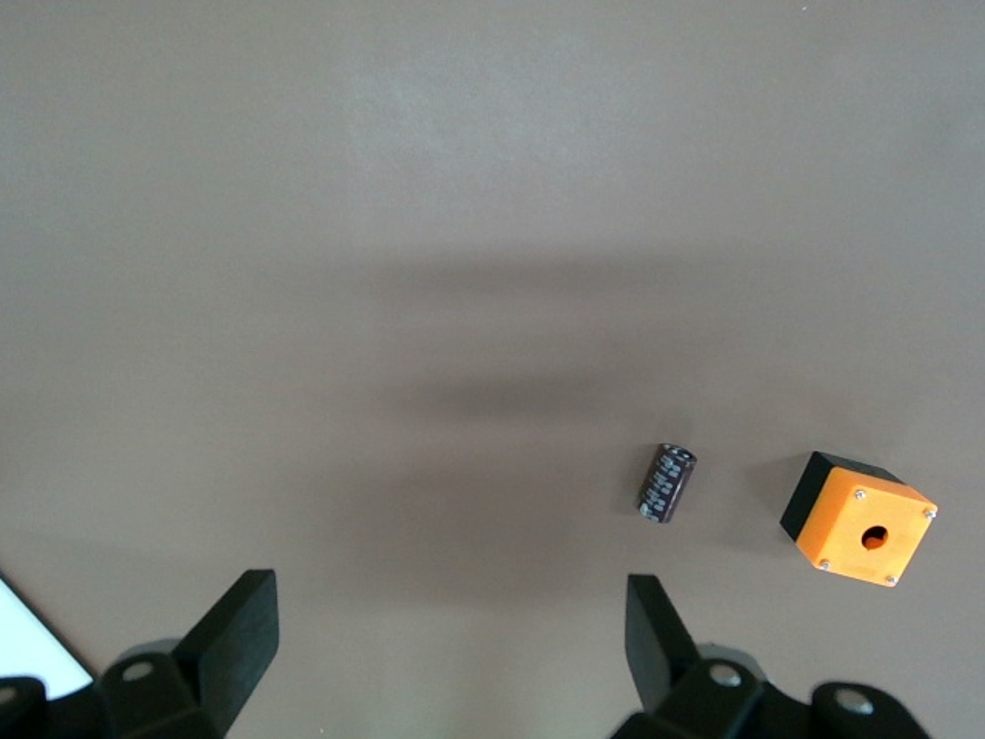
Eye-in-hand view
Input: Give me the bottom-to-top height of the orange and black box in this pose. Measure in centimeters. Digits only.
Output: 6.0
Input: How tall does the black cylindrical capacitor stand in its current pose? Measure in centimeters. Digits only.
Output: 2.6
